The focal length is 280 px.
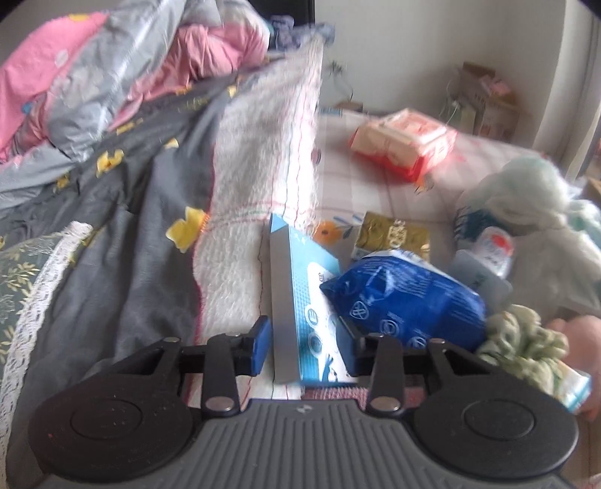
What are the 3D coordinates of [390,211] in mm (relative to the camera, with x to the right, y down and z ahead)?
(108, -57, 333)

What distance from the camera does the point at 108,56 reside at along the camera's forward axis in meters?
0.371

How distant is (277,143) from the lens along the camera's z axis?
325 millimetres

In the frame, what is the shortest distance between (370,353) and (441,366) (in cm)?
3.1

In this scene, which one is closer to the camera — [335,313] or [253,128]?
[335,313]

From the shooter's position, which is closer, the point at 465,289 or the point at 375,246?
the point at 465,289

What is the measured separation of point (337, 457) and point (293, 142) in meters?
0.339

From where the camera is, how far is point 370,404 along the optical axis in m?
0.061

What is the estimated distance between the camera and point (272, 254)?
0.646ft

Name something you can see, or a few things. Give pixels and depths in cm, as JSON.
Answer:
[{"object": "scrunchie", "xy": [522, 346], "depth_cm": 13.7}, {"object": "crinkled blue wipes pack", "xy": [405, 297], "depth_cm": 18.6}]

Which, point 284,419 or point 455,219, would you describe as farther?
point 455,219

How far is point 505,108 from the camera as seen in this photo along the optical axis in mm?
1178

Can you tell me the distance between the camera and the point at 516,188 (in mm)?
243

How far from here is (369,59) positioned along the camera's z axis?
1.420m

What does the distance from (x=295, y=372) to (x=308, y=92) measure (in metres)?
0.562

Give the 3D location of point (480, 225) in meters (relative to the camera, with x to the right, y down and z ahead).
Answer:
(0.203, -0.037, 0.273)

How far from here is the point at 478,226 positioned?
27.4cm

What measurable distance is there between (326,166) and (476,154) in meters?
0.315
